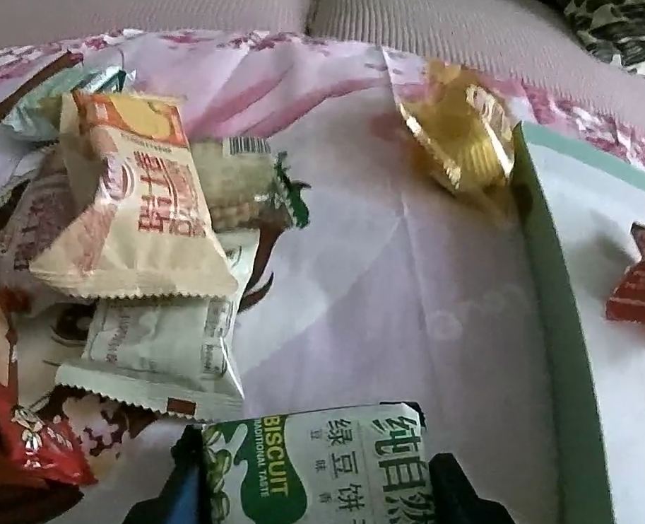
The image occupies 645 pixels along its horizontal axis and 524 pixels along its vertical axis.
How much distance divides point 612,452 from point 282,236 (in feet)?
0.56

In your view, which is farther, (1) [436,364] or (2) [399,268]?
(2) [399,268]

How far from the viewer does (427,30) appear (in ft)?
1.36

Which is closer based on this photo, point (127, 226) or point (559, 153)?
point (127, 226)

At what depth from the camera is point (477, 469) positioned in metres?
0.13

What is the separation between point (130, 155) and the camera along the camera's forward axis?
5.05 inches

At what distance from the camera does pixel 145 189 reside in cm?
12.3

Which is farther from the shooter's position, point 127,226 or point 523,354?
point 523,354

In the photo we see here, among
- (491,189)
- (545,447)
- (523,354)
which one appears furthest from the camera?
(491,189)

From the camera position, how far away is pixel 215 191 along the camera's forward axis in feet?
0.58

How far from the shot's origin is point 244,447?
0.339 ft

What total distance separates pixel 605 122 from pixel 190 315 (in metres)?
0.41

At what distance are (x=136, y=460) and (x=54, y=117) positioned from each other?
0.14m

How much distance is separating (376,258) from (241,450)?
10.7 centimetres

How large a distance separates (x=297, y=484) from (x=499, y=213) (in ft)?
0.56

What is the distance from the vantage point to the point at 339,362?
15.4 centimetres

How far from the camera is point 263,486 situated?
0.318 feet

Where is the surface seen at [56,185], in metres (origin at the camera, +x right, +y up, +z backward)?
(-0.108, 0.037, -0.155)

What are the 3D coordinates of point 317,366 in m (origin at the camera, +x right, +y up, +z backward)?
(-0.002, -0.037, -0.153)

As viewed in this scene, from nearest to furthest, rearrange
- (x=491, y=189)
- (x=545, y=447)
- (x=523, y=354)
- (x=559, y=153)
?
(x=545, y=447) → (x=523, y=354) → (x=491, y=189) → (x=559, y=153)

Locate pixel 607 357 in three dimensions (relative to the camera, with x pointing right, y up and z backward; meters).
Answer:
(0.134, -0.038, -0.168)

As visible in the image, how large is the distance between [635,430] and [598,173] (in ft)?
0.57

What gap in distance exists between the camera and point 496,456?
0.447ft
